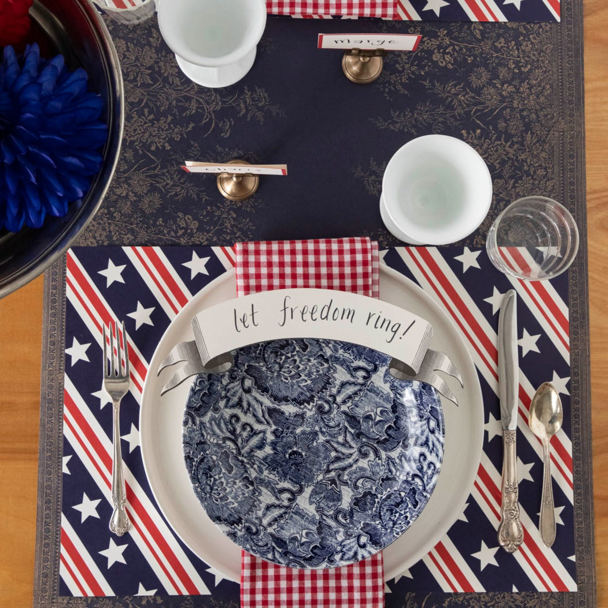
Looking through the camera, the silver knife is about 759 millimeters away.
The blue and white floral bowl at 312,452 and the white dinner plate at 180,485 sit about 122 millimeters from each other.
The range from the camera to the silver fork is 760 millimeters.
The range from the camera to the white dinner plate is 734 millimeters.
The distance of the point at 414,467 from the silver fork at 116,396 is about 278 millimeters.
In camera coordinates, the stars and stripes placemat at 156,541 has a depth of 761 millimeters.
